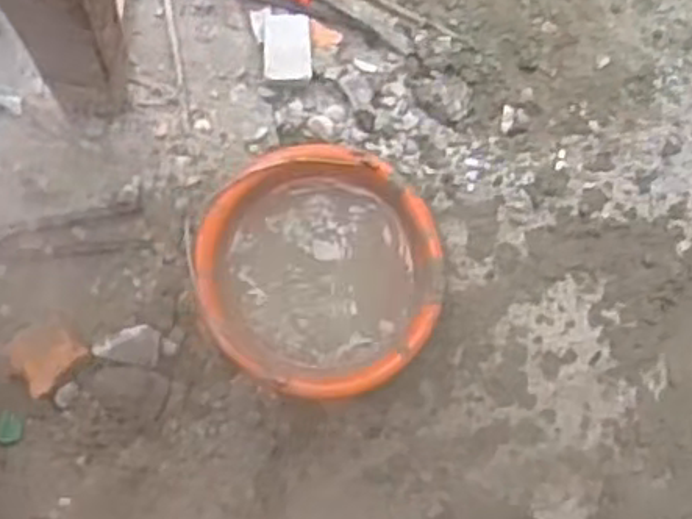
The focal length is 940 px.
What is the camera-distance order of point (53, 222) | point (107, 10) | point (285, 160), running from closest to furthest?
1. point (107, 10)
2. point (285, 160)
3. point (53, 222)

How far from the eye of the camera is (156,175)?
43.52 inches

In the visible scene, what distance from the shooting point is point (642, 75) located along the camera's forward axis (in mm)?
1173

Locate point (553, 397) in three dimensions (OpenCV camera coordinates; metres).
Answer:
(0.258, 0.172, 1.154)

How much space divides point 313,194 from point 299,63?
0.630 feet

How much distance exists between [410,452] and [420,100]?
16.82 inches

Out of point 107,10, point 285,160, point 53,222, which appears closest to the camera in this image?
point 107,10

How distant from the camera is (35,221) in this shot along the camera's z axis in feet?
3.61

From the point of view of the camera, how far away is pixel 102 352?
1.08m

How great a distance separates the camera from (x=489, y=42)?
1154mm

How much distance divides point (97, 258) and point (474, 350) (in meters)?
0.46

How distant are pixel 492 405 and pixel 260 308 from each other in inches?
13.30

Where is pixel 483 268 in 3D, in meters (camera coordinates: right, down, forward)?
(0.171, 0.011, 1.156)

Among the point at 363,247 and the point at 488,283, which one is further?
the point at 488,283

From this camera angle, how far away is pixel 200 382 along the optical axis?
1.10 metres

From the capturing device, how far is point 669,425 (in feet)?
3.86

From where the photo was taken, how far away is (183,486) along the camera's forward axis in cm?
110.8

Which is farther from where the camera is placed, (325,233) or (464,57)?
(464,57)

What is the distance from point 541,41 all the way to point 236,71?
379mm

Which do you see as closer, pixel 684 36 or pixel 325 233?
pixel 325 233

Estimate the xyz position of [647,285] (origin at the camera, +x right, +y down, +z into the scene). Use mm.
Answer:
(382, 33, 1168)

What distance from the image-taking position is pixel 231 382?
1.11 m

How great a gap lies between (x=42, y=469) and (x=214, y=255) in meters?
0.36
